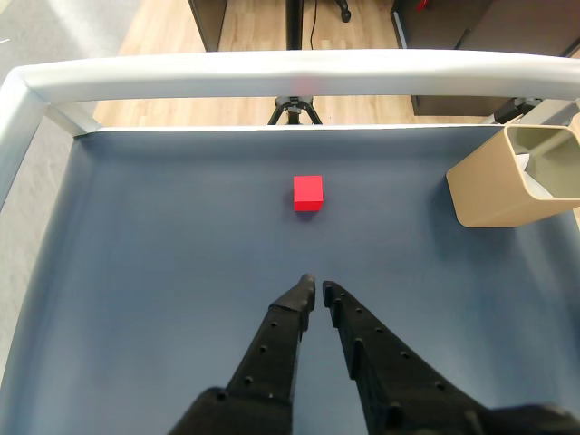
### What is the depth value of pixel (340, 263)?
Depth: 22.0 centimetres.

